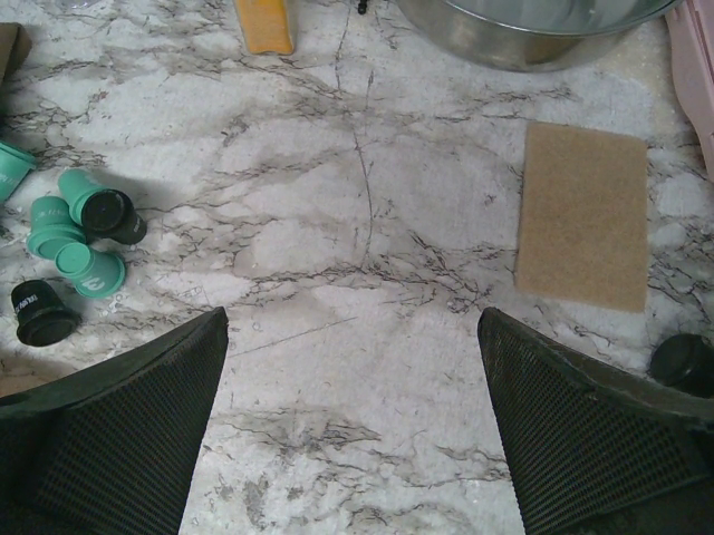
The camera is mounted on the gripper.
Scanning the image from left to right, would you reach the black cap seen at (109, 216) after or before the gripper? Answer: Before.
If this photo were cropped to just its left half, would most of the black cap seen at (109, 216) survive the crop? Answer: Yes.
